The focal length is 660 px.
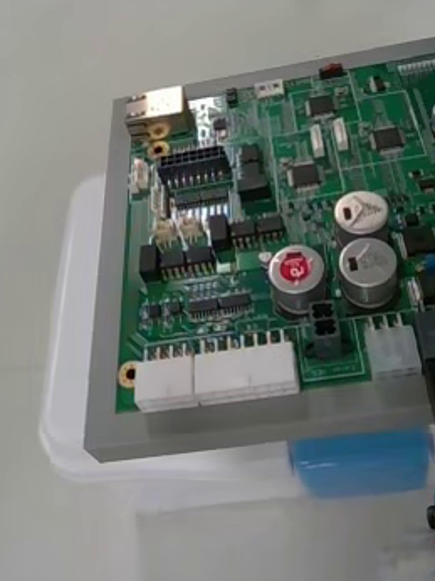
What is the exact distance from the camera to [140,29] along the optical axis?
0.581 meters

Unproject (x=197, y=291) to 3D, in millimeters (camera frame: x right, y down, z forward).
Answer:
(-7, 0, 232)

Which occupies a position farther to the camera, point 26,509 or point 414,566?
point 26,509

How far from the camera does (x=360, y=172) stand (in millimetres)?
243

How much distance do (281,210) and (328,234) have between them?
0.020 meters

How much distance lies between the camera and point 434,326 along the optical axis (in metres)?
0.191

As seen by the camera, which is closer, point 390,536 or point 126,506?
point 390,536

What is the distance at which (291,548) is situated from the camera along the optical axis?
1.090 feet

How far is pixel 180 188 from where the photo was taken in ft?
0.844

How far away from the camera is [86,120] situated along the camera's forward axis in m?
0.533

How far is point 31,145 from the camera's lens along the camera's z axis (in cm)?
53.2

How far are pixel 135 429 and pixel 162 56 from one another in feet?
1.389

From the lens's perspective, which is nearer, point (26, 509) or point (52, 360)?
point (52, 360)

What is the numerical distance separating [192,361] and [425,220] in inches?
3.69

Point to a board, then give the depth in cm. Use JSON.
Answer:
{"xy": [341, 235], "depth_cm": 21.8}

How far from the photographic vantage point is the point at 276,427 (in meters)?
0.202

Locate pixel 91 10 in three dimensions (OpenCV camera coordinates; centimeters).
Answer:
(-12.3, -27.1, 61.5)

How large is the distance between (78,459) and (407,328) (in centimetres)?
13.5
